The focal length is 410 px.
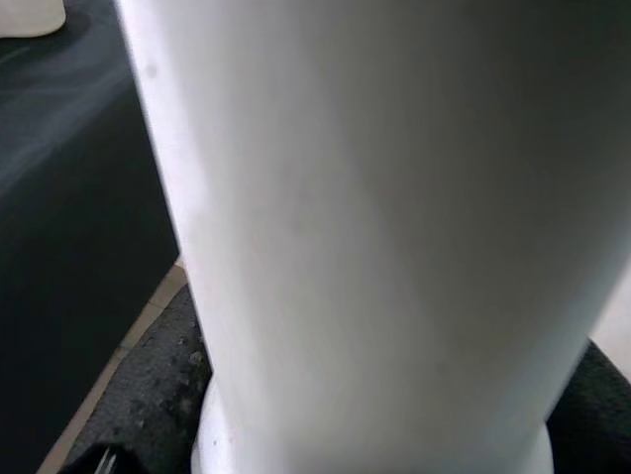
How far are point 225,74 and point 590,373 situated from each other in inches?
2.83

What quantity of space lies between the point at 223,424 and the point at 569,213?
0.193 ft

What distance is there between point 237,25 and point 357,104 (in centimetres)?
1.6

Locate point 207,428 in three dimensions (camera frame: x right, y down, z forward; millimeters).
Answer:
(-17, 31, 64)

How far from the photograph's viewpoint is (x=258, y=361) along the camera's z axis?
2.38 inches

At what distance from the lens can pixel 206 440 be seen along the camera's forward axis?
63mm

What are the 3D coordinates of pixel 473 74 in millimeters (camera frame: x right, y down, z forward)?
(17, -17, 42)

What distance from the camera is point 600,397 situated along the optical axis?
0.206 ft

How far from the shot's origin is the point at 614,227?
5.3 centimetres

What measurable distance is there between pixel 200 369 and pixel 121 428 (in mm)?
14

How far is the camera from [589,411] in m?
0.062

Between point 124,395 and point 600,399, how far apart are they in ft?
0.243

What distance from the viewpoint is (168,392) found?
63 mm

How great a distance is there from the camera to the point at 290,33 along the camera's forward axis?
4.3 centimetres

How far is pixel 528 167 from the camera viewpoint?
46 mm

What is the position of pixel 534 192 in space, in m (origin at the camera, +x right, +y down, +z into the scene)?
(0.026, -0.005, 0.047)

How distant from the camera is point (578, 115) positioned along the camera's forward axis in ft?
0.144
